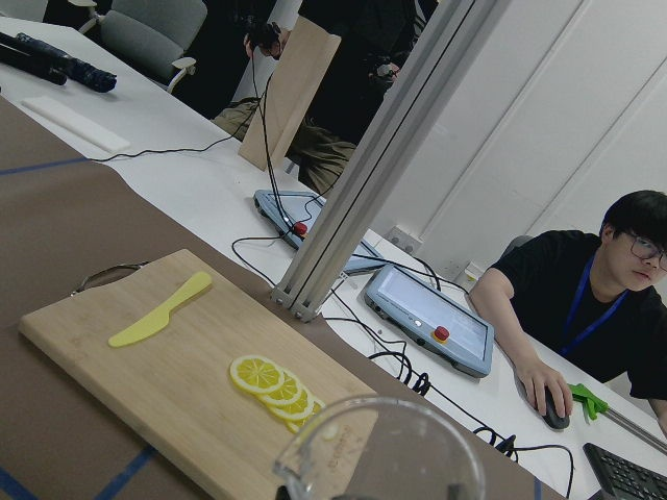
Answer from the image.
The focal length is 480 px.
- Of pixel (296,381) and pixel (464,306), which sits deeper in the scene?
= pixel (464,306)
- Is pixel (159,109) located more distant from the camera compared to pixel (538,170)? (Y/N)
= N
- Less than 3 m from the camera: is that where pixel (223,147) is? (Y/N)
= Y
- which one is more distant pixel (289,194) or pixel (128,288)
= pixel (289,194)
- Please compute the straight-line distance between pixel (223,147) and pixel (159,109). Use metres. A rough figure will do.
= 0.2
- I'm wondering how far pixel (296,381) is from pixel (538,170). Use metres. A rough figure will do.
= 2.1
